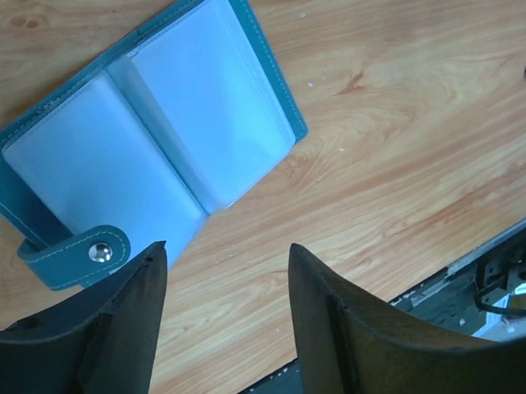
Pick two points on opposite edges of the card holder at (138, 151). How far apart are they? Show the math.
Actual span ≈ 16.0 cm
Edge pixels: (21, 245), (272, 55)
Span in the image = √((272 − 21)² + (245 − 55)²) = 315 px
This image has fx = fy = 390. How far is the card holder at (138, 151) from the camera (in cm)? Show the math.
Distance from the camera = focal length × actual span / span in the image = 390 × 16.0 / 315 = 19.8 cm
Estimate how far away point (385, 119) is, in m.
0.28
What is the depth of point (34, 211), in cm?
16.4
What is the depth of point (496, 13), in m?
0.30
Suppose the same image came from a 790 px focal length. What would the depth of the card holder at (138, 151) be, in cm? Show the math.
Distance from the camera = focal length × actual span / span in the image = 790 × 16.0 / 315 = 40.1 cm
